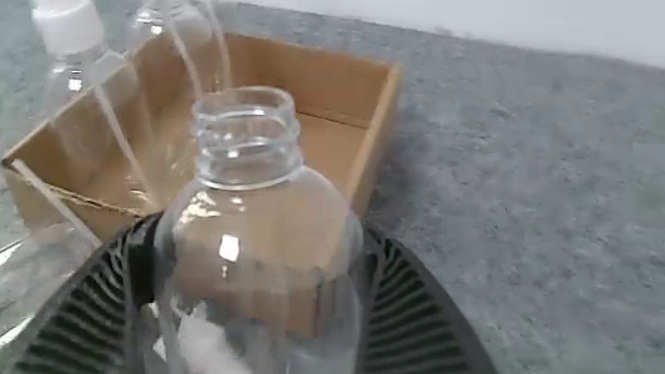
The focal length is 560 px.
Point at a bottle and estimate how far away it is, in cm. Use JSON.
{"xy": [261, 277], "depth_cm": 10.6}
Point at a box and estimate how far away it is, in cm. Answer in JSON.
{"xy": [344, 94], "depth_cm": 34.9}
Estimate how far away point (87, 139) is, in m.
0.25
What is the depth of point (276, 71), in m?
0.36
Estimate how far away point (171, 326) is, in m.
0.11
